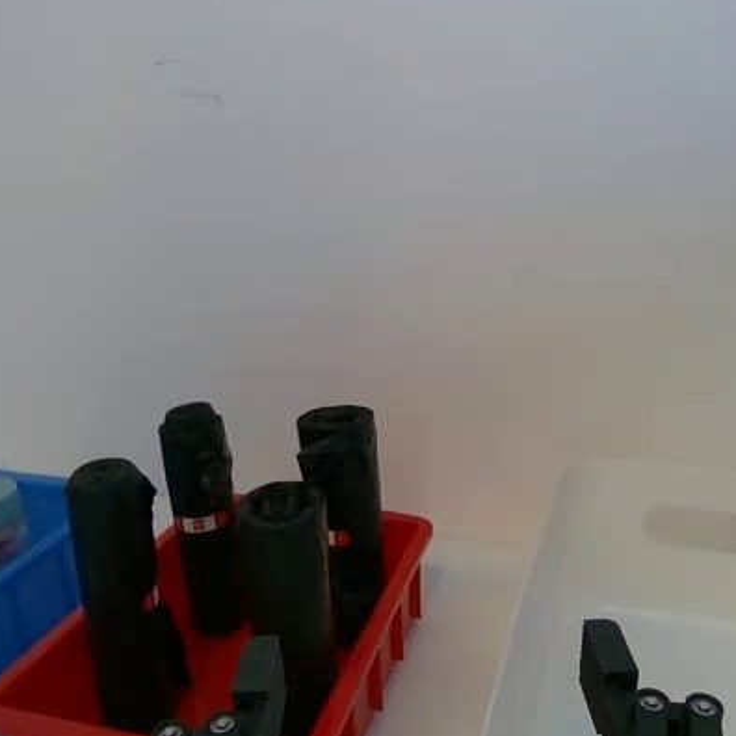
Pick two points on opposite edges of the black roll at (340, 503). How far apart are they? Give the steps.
Real size ~ 15.7 cm
Endpoints: (334, 408), (350, 645)
Size in the image = sqrt((350 - 334)**2 + (645 - 408)**2) = 238 px
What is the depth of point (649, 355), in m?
0.523
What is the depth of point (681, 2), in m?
0.439
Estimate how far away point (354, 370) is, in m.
0.594
